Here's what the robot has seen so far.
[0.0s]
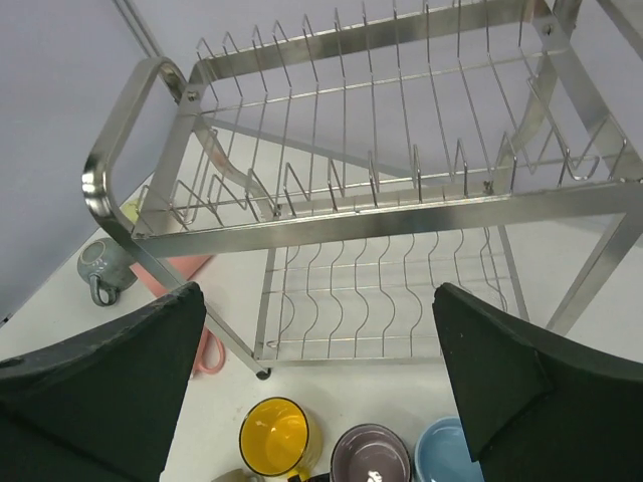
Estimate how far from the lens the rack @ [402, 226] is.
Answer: 10.9 inches.
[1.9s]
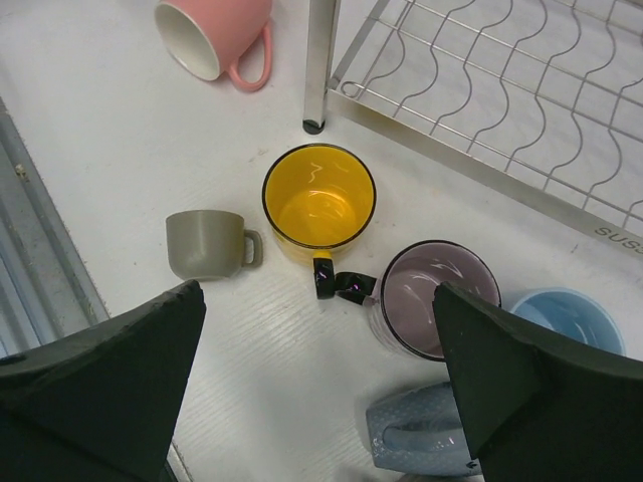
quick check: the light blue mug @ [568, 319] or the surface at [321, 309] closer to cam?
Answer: The light blue mug @ [568, 319].
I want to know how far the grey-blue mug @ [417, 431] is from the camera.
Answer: 10.7 inches.
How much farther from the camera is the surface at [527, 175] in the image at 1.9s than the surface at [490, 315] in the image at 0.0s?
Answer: 10.1 inches.
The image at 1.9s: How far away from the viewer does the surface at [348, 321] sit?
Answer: 14.3 inches.
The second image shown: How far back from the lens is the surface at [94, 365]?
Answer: 3.1 inches.
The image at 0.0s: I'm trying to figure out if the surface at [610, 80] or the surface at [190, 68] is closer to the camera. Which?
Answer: The surface at [610, 80].
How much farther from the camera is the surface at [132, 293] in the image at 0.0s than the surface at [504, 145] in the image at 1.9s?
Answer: 14.9 inches.
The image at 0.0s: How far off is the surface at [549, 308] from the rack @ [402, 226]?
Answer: 15.9 inches.
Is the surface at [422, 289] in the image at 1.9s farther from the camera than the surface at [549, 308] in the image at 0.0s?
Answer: No.
